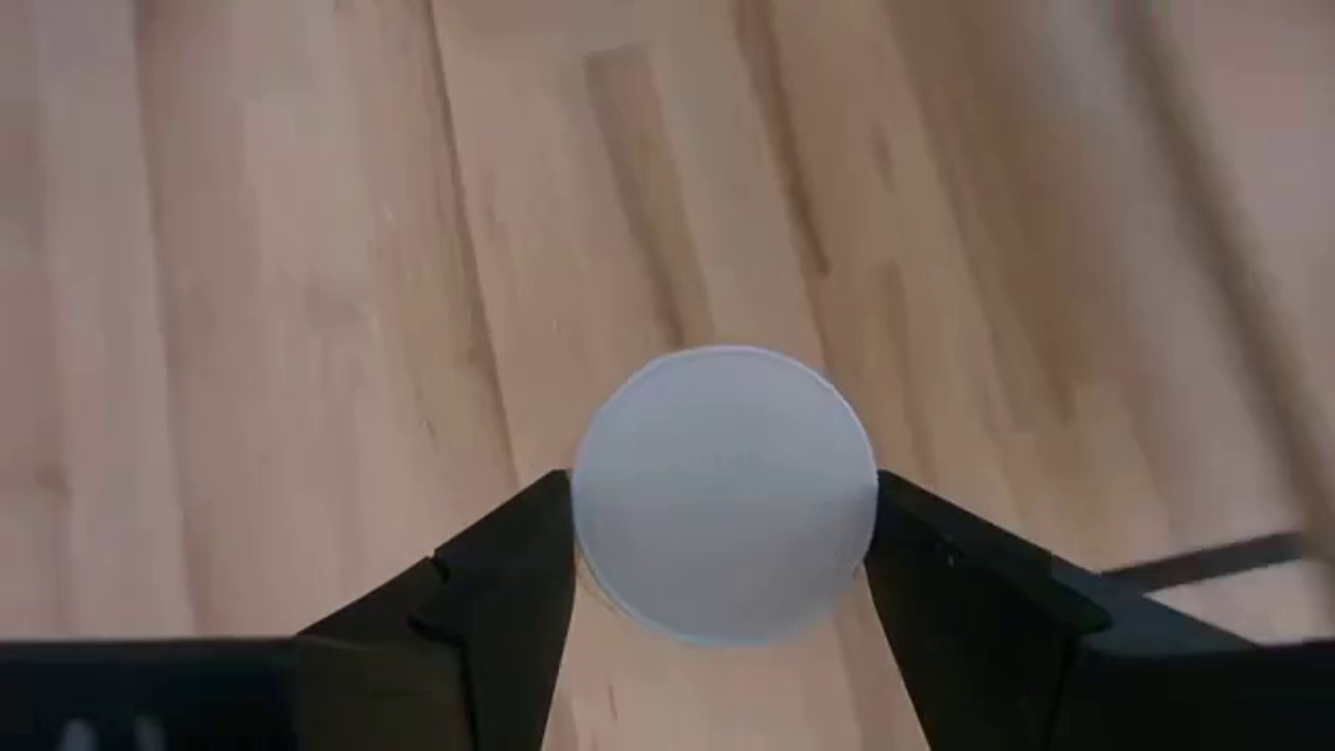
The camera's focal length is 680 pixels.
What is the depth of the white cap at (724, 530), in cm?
10.3
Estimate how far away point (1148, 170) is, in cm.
29.7
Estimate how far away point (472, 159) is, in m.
0.304
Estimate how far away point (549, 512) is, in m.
0.088
